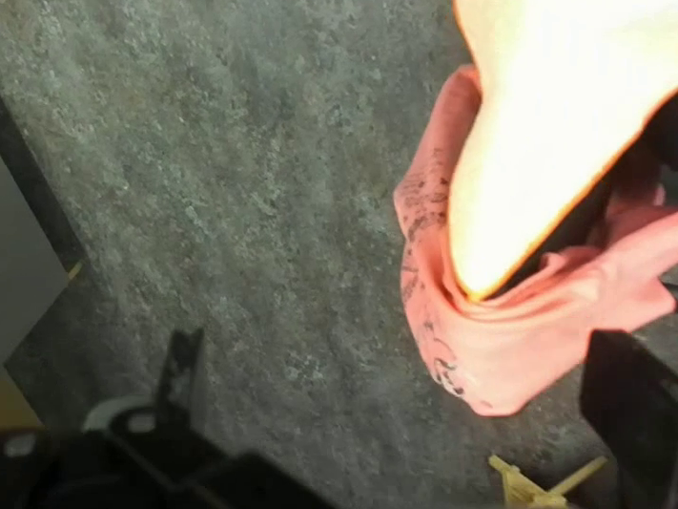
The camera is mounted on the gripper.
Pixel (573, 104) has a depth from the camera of 40 cm.
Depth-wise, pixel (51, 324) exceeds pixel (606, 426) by 188 cm.
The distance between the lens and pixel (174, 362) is 13 cm.
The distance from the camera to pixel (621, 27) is 38 cm.
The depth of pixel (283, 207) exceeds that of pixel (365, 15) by 28 cm.
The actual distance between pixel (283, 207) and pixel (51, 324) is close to 90 cm.
